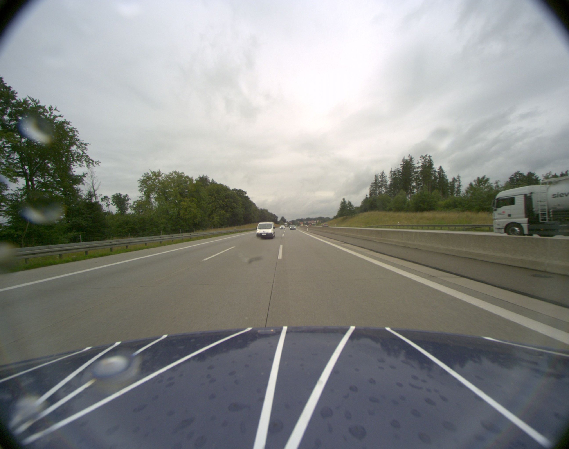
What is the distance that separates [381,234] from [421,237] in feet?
13.5

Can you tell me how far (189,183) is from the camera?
63.0 meters

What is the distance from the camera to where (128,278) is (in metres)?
6.76

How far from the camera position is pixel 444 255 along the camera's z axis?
8578 millimetres

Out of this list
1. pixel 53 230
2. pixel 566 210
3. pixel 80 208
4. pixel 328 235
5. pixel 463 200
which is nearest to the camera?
pixel 566 210

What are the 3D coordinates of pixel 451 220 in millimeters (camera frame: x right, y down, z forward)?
(26571, -1015, 31913)

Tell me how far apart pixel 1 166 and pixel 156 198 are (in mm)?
28754

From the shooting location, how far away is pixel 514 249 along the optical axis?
238 inches

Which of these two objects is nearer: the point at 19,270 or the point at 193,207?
the point at 19,270

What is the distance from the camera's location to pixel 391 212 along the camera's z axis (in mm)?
63739

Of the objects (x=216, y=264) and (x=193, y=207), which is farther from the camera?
(x=193, y=207)

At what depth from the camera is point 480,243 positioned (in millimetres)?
7076

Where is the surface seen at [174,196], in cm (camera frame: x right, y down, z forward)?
(-3427, -926, 6161)

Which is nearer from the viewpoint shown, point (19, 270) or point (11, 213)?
point (19, 270)

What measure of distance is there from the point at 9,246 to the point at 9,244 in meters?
0.32

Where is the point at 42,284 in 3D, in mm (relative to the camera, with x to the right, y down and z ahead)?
(-7829, 1852, 6443)

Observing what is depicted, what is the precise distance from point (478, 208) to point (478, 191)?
3448 mm

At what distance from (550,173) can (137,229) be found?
79570 mm

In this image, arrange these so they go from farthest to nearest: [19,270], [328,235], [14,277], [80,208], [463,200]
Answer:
[463,200] > [80,208] > [328,235] > [19,270] > [14,277]

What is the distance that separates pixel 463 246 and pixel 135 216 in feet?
181

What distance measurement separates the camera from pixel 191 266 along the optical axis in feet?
28.0

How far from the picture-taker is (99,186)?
164ft

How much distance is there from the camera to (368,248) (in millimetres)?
12002
